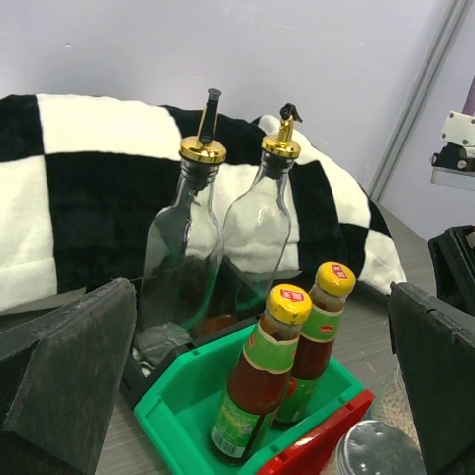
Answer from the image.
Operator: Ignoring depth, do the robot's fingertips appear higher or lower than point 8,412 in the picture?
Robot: higher
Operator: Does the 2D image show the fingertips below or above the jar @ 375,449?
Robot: above
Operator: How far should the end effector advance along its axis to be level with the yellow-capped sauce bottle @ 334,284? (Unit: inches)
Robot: around 4.6 in
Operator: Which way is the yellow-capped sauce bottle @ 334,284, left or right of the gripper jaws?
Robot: right
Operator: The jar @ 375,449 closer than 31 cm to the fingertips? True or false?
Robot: true
